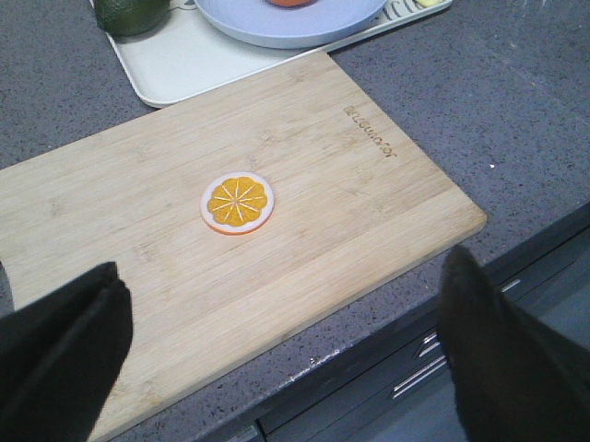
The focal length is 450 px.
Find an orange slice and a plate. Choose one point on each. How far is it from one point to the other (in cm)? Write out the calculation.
Orange slice: pixel (238, 200), depth ≈ 35.1 cm
Plate: pixel (256, 22), depth ≈ 50.9 cm
Gap in the image plane ≈ 19.9 cm
Depth gap = 50.9 - 35.1 = 15.8 cm
Distance = √(gap in the image plane² + depth gap²) = √(19.9² + 15.8²) = 25.4 cm
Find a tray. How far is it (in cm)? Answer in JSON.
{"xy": [185, 59], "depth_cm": 47.7}
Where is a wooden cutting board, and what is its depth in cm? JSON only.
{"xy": [365, 207], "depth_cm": 34.8}
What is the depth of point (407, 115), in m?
0.415
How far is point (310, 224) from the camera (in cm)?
34.1
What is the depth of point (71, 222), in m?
0.345
